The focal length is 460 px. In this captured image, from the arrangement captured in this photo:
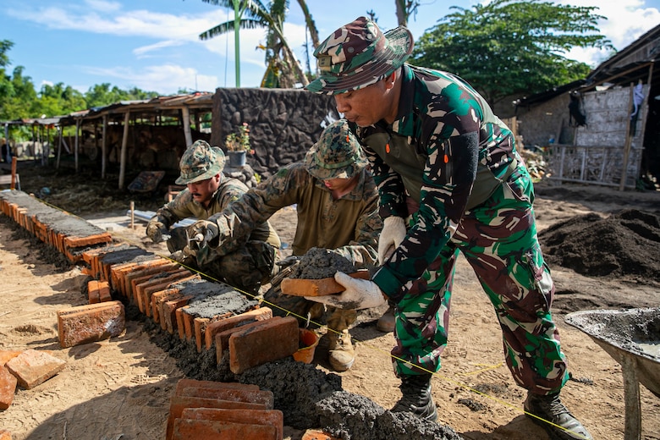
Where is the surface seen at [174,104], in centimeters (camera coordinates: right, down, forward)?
(-357, -266, 1052)

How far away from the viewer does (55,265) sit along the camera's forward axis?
4.53 m

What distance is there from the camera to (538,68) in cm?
2270

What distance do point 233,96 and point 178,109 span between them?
335 cm

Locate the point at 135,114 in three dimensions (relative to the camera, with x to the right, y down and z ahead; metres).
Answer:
(-6.28, -3.41, 14.78)

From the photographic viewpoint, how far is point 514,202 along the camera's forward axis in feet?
6.62

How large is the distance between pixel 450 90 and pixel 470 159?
0.29m

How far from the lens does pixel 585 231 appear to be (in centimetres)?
595

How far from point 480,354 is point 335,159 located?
5.55 ft

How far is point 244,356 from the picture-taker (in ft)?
7.16

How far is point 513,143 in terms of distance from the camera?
2.05m

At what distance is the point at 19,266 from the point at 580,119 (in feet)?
47.5

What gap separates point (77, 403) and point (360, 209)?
2.07m

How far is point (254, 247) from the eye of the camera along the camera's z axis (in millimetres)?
3758

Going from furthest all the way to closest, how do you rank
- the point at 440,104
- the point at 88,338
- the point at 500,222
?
the point at 88,338
the point at 500,222
the point at 440,104

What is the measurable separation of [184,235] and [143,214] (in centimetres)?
505

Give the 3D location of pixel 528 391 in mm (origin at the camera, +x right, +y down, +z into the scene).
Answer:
(994, 859, 2291)

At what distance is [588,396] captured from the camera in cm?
263

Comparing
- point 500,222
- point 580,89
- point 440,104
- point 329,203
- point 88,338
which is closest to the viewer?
point 440,104

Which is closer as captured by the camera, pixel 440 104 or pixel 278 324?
pixel 440 104

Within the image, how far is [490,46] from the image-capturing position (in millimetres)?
22984

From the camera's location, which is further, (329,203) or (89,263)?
(89,263)

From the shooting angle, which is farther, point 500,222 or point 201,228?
point 201,228
